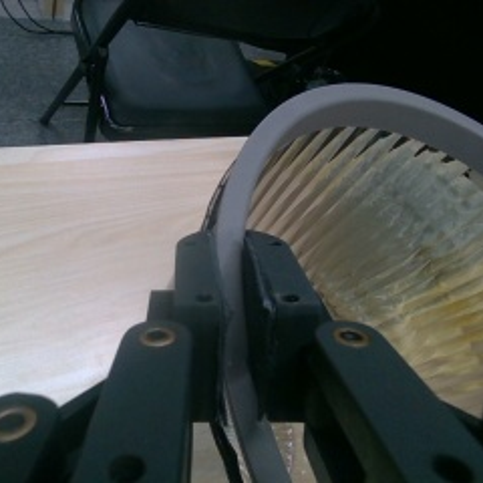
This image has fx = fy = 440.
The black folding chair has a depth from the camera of 89 centimetres.
